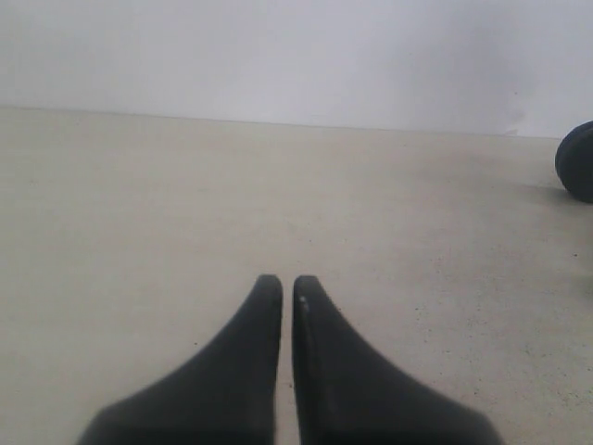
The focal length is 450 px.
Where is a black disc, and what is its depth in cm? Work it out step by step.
Position in the image: (580, 160)
Opposite edges: (574, 129), (574, 197)
Size in the image = 197 - 129 = 68 px
Real size ≈ 6.9 cm
Depth = focal length · real size / size in the image = 450 · 6.9 / 68 = 45.7 cm
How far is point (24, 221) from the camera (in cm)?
39.8
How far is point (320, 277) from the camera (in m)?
0.358
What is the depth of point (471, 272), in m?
0.376
